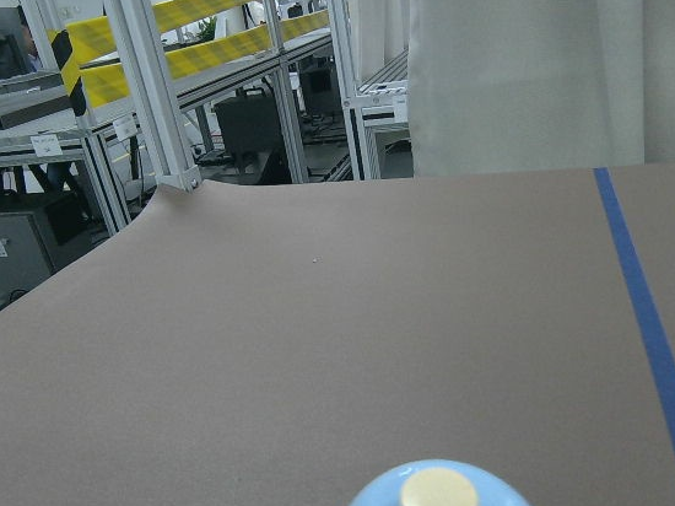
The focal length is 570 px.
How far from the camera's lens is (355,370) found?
0.286 metres

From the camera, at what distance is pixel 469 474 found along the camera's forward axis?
166 mm

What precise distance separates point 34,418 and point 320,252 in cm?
21.1

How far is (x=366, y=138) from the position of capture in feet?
3.778

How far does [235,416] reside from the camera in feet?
0.881

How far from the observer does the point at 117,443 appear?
0.264 m

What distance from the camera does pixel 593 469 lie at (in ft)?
0.682

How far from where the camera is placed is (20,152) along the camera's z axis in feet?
4.684

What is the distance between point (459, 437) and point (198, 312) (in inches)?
7.81

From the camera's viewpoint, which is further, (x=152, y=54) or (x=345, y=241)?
(x=152, y=54)

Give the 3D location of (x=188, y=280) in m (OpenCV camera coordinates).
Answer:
(-0.108, 0.020, 0.413)

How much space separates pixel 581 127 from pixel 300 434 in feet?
3.026

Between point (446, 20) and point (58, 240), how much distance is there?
153.6 cm

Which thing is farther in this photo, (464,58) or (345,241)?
(464,58)

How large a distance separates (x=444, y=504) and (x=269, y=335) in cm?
19.2

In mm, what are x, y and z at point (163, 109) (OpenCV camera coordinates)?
(-167, -137, 544)

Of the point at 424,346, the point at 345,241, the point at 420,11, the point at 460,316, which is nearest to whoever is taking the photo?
the point at 424,346

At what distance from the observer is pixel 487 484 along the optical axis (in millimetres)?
165

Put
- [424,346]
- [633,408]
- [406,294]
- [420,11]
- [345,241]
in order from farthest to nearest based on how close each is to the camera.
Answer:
[420,11] > [345,241] > [406,294] > [424,346] > [633,408]

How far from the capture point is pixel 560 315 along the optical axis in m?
0.299

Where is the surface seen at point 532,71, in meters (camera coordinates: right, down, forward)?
(0.341, -0.318, 0.998)

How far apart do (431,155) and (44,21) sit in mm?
935
